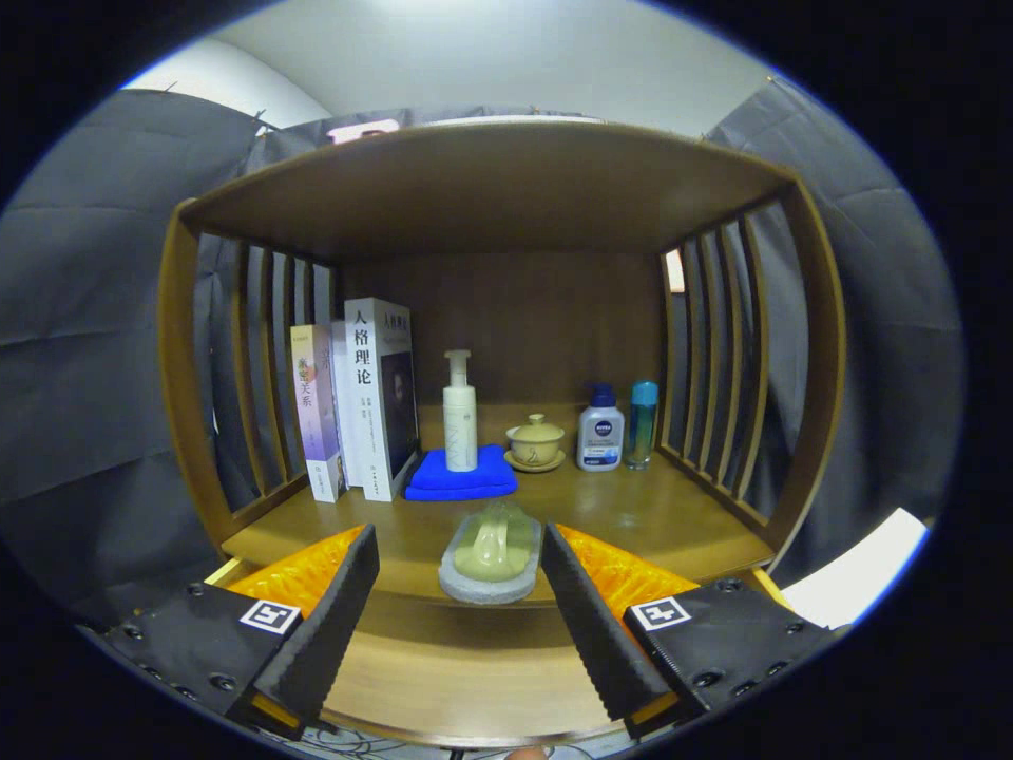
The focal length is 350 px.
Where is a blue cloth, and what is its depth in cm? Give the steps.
Pixel: (436, 483)
Edge pixels: (412, 479), (512, 469)
Size in pixels = √((512 − 412)² + (479 − 469)²) = 100 px
Physical size ≈ 12.5 cm
Depth = focal length × physical size / size in pixels = 350 × 12.5 / 100 = 43.8 cm
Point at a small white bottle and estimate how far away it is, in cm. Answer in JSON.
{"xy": [599, 420], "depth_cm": 44.1}
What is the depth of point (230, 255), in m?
0.732
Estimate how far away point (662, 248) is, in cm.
40.9
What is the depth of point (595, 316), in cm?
50.2
